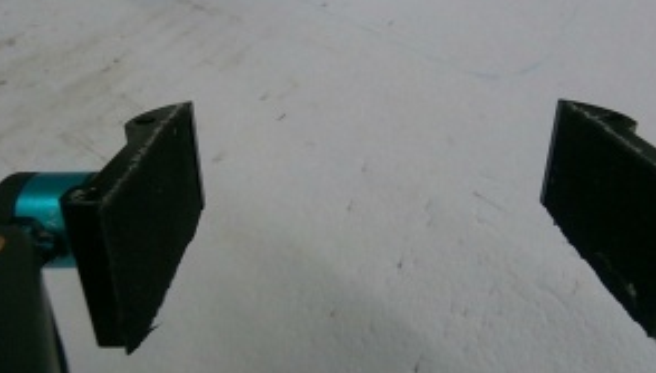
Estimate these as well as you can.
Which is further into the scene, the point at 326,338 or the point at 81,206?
point at 326,338
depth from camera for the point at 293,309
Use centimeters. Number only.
15
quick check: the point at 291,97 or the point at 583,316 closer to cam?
point at 583,316
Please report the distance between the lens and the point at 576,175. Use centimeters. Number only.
10
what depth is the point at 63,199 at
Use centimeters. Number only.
7
